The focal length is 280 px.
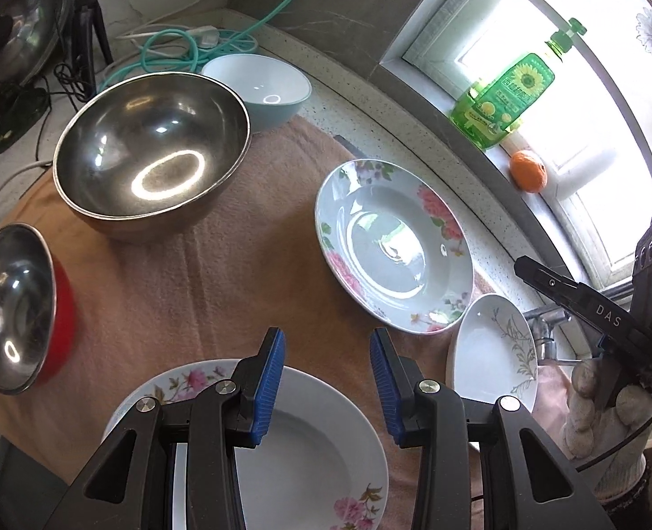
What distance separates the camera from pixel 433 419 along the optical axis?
0.200ft

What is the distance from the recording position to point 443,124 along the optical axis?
14.02 inches

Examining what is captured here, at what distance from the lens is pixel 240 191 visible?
0.731 feet

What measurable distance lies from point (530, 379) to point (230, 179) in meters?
0.393

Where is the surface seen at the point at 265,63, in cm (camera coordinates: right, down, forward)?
(-6.7, -22.0, 23.5)

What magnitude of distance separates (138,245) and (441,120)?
423 millimetres

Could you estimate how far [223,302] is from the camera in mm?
186

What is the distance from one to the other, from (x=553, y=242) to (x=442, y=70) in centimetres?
37.2

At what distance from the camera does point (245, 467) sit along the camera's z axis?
144 mm

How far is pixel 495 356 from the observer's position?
0.893 feet

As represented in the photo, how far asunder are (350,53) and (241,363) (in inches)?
17.94

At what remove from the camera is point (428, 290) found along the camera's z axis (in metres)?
0.259

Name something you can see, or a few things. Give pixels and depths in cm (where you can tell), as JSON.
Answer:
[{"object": "white flowered plate", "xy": [307, 472], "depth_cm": 15.5}, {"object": "tan cloth", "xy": [164, 288], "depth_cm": 17.4}, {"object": "light blue bowl", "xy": [262, 87], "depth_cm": 24.2}, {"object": "leaf plate", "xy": [490, 355], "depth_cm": 26.8}, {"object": "large steel bowl", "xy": [151, 154], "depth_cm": 16.7}, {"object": "red-sided steel bowl", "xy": [17, 306]}]

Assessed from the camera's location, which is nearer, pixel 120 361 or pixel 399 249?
pixel 120 361

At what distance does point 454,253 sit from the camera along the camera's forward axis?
0.892 ft

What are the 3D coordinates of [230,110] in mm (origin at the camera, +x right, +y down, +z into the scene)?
(-71, -114, 171)

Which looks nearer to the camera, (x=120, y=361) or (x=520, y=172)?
(x=120, y=361)

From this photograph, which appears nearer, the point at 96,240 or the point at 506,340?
the point at 96,240
